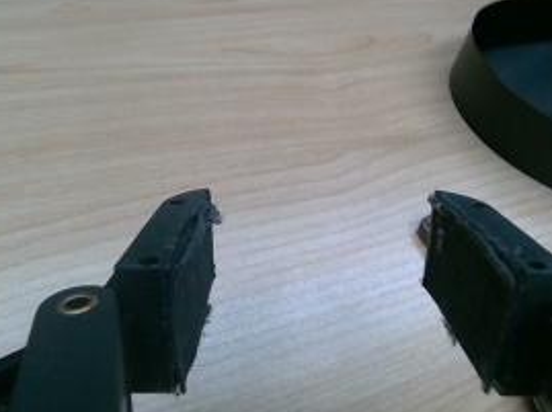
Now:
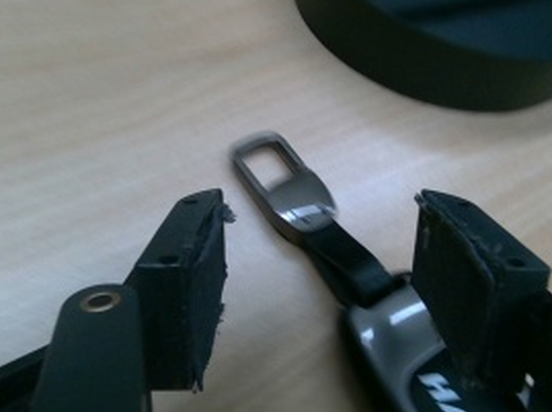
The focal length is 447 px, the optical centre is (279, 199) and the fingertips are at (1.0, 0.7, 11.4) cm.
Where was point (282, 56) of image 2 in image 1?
[449, 147]
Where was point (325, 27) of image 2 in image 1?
[482, 125]
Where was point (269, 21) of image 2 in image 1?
[435, 118]
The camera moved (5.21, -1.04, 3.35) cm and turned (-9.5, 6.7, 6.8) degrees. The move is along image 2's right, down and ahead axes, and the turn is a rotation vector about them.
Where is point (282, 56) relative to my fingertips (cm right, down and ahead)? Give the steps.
In image 1: (449, 147)
Lens distortion: small
Corrected for the turn = (449, 147) rotated by (9.5, -6.7, -6.8) degrees = (385, 56)
Parallax in x = 385 - 282 = 103 px
Pixels from centre = 385 - 279 = 106 px
Depth = (focal length * move right - pixels from centre * move ahead) / parallax = (447 * 5.21 - 106 * 3.35) / 103 = (2328.87 - 355.1) / 103 = 1973.77 / 103 = 19.2 cm
Right of the camera = (x - centre x) * depth / focal length = (282 - 279) * 19.2 / 447 = 0.1 cm
Down from the camera = (y - centre y) * depth / focal length = (56 - 199) * 19.2 / 447 = -6.1 cm
Offset = (right, down, depth) - fingertips = (0.1, -6.1, 19.2) - (1.0, 0.7, 11.4) = (-0.9, -6.8, 7.8) cm
Between the fingers? no
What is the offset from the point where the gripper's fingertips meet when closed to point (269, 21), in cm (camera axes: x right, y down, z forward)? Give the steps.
In image 1: (435, 118)
Lens distortion: small
Corrected for the turn = (435, 118) rotated by (9.5, -6.7, -6.8) degrees = (369, 27)
Parallax in x = 369 - 269 = 100 px
Pixels from centre = 369 - 279 = 90 px
Depth = (focal length * move right - pixels from centre * move ahead) / parallax = (447 * 5.21 - 90 * 3.35) / 100 = (2328.87 - 301.5) / 100 = 2027.37 / 100 = 20.3 cm
Right of the camera = (x - centre x) * depth / focal length = (269 - 279) * 20.3 / 447 = -0.5 cm
Down from the camera = (y - centre y) * depth / focal length = (21 - 199) * 20.3 / 447 = -8.1 cm
Offset = (right, down, depth) - fingertips = (-0.5, -8.1, 20.3) - (1.0, 0.7, 11.4) = (-1.5, -8.8, 8.9) cm
Between the fingers? no
